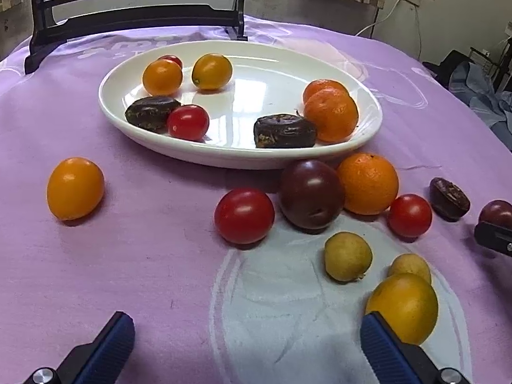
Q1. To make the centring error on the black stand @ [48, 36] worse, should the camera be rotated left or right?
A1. right

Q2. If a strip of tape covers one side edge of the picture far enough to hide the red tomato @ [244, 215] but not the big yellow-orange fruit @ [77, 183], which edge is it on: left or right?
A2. right

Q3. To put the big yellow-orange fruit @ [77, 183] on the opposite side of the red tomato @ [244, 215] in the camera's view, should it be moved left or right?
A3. right

